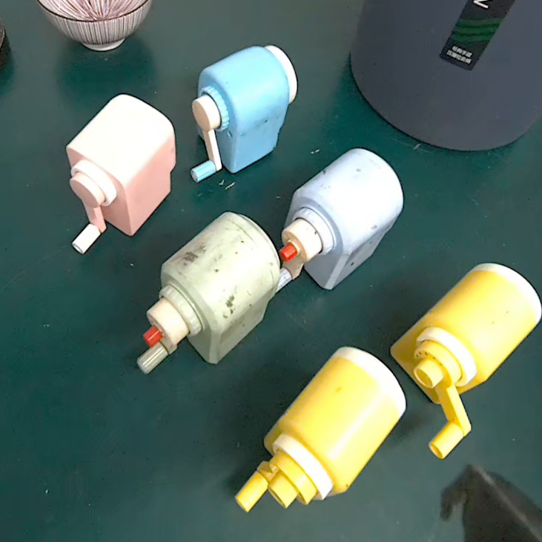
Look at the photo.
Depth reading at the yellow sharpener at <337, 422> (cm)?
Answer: 25.5
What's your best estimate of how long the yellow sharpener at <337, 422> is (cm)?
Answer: 8.6
